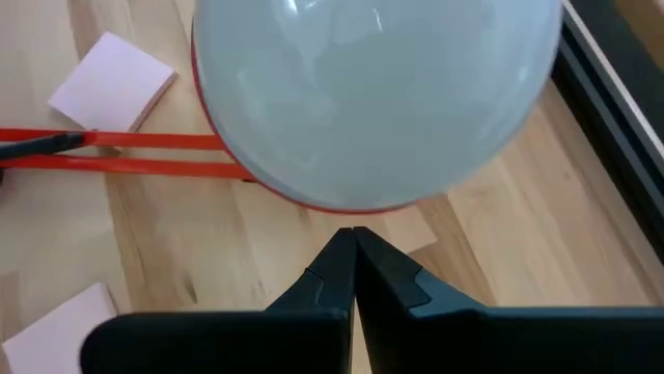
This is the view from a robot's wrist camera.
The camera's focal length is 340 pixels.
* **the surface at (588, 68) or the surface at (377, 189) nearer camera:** The surface at (377, 189)
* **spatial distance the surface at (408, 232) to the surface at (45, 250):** 0.270 m
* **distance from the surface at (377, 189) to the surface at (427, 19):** 0.045 m
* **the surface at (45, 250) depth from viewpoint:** 0.252 m
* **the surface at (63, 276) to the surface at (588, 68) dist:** 0.404 m
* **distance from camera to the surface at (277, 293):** 0.230 m
